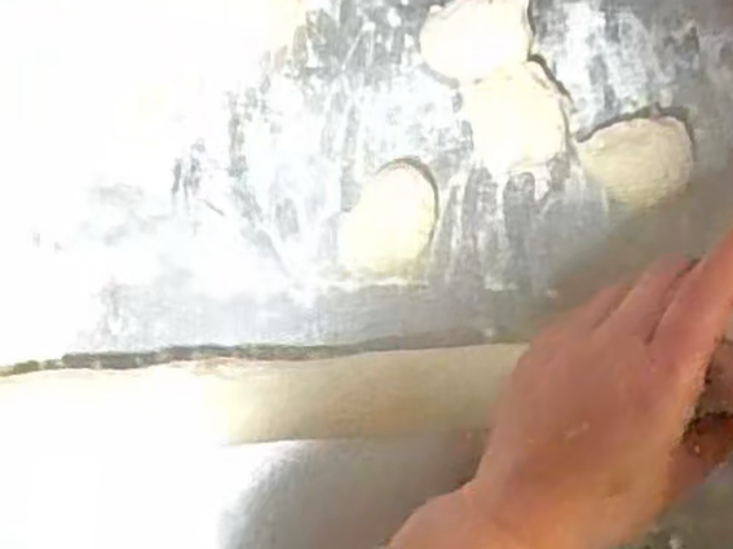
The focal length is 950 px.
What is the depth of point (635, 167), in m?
0.436
